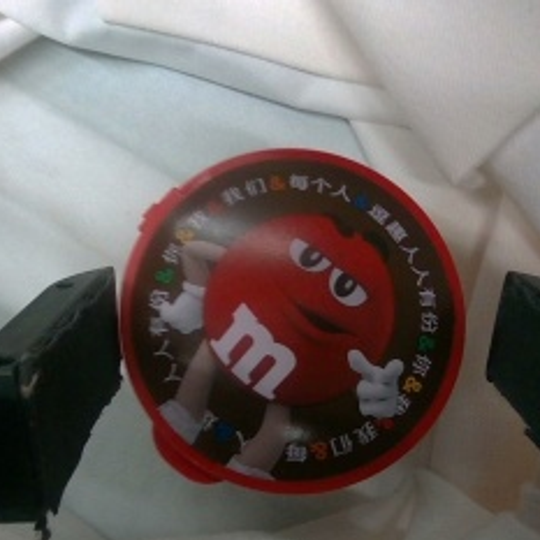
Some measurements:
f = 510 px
### Check whether the width of the cartoon lid is under 8.7 centimetres.
A) No B) Yes
B

### Checking: how far is the cartoon lid from my camera right now?
A) 4.0 centimetres B) 8.6 centimetres
B

